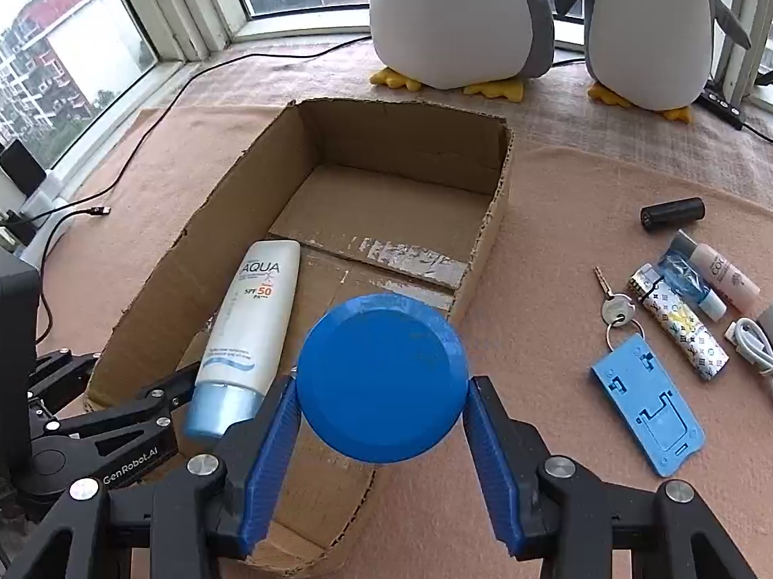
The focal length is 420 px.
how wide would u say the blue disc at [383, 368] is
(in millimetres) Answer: about 45 millimetres
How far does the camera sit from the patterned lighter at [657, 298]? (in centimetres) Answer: about 20.6 centimetres
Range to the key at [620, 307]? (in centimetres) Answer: about 21.6 centimetres
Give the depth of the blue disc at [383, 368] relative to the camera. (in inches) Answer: about 4.1 inches
